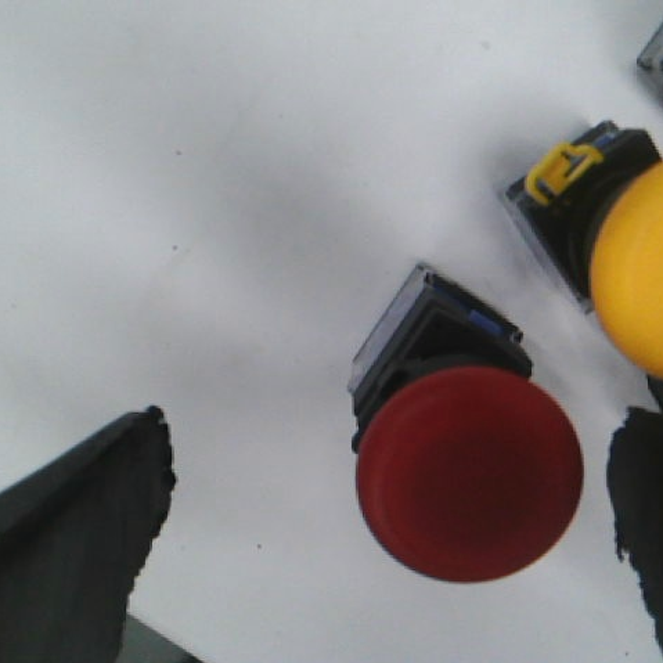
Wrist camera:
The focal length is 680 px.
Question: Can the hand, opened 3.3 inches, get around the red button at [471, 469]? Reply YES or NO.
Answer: YES

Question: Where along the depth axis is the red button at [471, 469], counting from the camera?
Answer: The red button at [471, 469] sits about 112 millimeters away.

